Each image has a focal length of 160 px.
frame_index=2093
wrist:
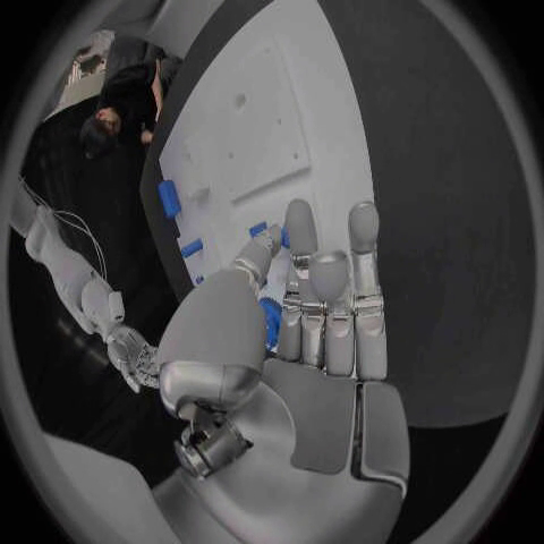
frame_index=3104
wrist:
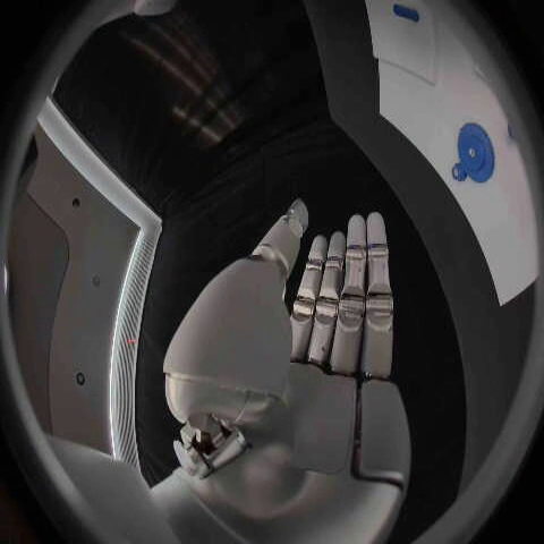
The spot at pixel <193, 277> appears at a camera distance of 0.91 metres.
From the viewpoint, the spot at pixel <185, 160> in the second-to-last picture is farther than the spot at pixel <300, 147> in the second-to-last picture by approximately 0.08 metres.
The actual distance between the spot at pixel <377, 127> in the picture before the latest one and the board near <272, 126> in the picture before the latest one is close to 0.09 metres.
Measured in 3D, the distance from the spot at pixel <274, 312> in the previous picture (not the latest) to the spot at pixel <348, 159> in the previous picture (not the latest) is 0.17 metres.
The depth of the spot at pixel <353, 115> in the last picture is 0.36 metres.
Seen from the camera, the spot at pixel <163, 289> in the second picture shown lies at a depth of 1.02 metres.
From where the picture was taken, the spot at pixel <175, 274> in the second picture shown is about 1.01 metres away.
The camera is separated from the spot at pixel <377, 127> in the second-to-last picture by 0.08 metres.
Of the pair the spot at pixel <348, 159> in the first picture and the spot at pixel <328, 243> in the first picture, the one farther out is the spot at pixel <328, 243> in the first picture.
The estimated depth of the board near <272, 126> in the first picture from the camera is 0.12 metres.
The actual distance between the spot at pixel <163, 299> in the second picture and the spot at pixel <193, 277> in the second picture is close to 0.35 metres.
